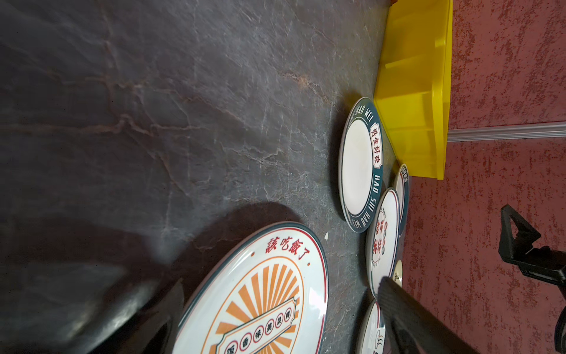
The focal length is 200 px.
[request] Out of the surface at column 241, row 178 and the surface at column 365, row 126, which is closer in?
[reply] The surface at column 241, row 178.
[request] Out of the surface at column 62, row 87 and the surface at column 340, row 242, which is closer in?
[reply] The surface at column 62, row 87.
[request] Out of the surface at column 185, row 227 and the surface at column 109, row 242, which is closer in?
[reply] The surface at column 109, row 242.
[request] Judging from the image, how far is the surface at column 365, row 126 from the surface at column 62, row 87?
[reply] ~32.4 cm.
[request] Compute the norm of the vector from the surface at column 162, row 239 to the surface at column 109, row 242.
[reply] ~2.2 cm.
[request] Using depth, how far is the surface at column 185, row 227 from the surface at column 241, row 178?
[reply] ~4.7 cm.
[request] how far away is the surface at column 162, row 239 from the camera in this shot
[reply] ~10.5 cm.
